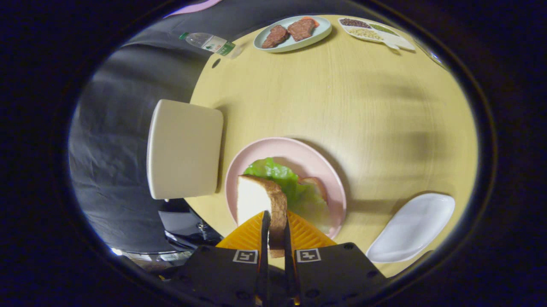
which farther point column 224, row 125 or the leafy greens at column 282, row 177 = point column 224, row 125
farthest of the toaster at column 183, row 148 and the pink plate at column 290, row 148 = the toaster
the bench at column 342, row 93 distance to camera = 16.5 cm
point column 339, row 66 distance to camera = 16.1 cm
viewer distance to point column 391, row 151 = 13.1 cm
point column 190, row 199 camera range = 46.3 cm
